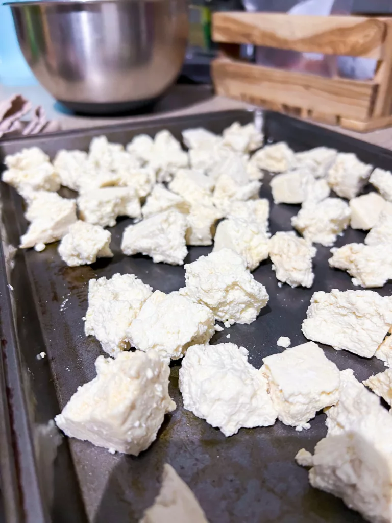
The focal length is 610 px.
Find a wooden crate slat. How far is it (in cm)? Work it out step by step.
Location: (303, 31)
Edge pixels: (214, 25), (383, 38)
Size in the image = √((383 - 214)² + (38 - 25)²) = 169 px
Real size ≈ 22.0 cm
Depth = focal length · real size / size in the image = 610 · 22.0 / 169 = 79.4 cm
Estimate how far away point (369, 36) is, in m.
0.72
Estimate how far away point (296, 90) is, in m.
0.84
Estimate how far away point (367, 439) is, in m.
0.42
